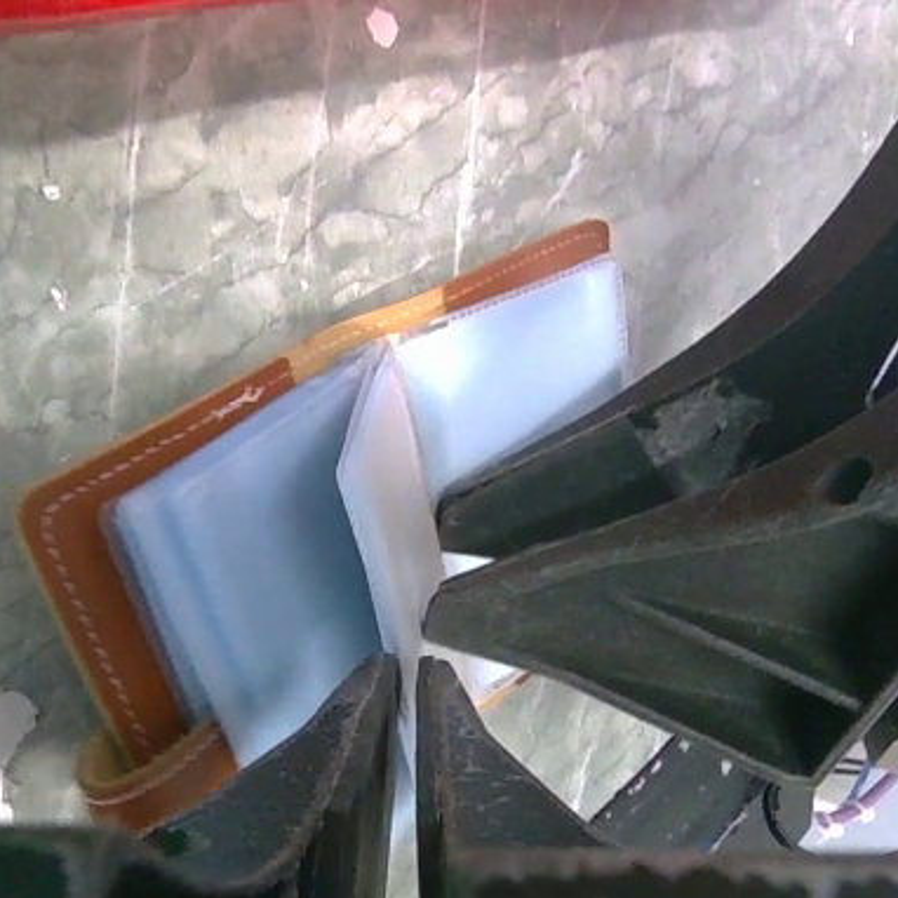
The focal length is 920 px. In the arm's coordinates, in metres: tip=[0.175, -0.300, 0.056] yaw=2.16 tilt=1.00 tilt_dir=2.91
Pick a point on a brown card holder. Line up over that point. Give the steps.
Brown card holder: pixel (146, 769)
Spot straight below the gripper: (328, 644)
Gap right in the picture ≈ -0.036 m
Gap up in the picture ≈ -0.014 m
Picture right, in the arm's axes = (cos(yaw), sin(yaw)) = (cos(2.16), sin(2.16)) = (-0.556, 0.831)
Picture up, in the arm's axes = (-sin(yaw), cos(yaw)) = (-0.831, -0.556)
Move = gap right × picture right + gap up × picture up = -0.036 × (-0.556, 0.831) + (-0.014) × (-0.831, -0.556) = (0.032, -0.022) m
Goal = tip + move = (0.175, -0.300) + (0.032, -0.022) = (0.207, -0.322) m
Distance to move = √(0.032² + (-0.022)²) = 0.039 m
Lined up before moving (within 0.02 m)? 0.039 ≥ 0.02, so no
